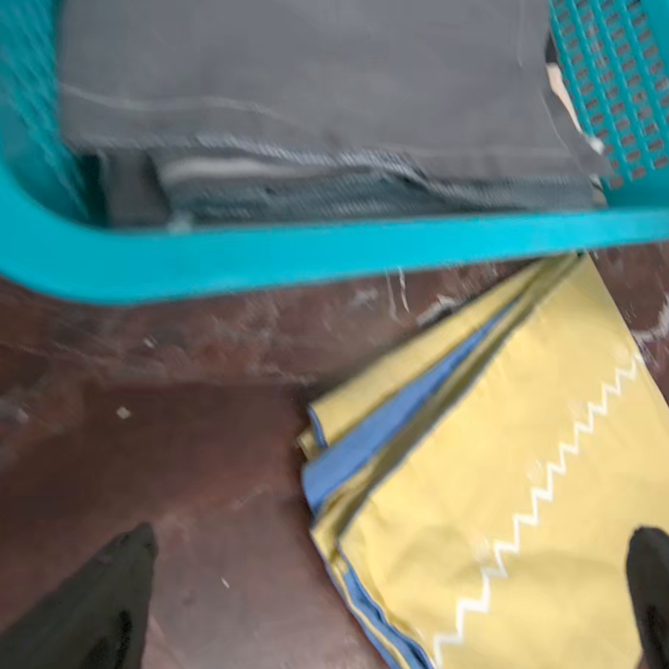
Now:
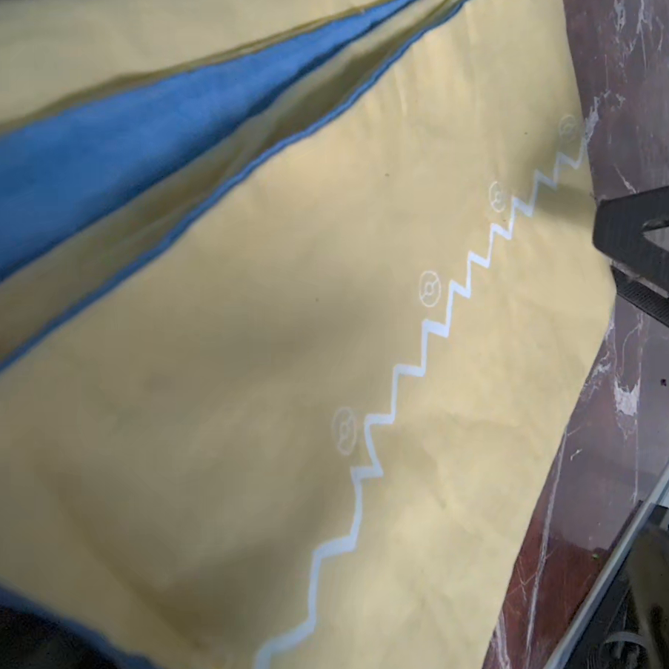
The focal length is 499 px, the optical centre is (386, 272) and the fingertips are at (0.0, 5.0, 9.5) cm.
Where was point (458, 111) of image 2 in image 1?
[541, 363]
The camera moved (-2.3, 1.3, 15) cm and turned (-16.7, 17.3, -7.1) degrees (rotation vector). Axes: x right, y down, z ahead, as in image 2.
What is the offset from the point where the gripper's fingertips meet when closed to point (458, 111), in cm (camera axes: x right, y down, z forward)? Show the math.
Match in image 1: (541, 363)
Lens distortion: small, but non-square pixels can throw off triangulation
Depth ≈ 16.7 cm
Right of the camera ≈ 2.4 cm
Down from the camera ≈ -5.1 cm
Offset = (right, down, depth) − fingertips = (2.4, -5.1, 16.7) − (0.0, 5.0, 9.5) = (2.4, -10.1, 7.2) cm
Would the fingertips close on that exact spot? no
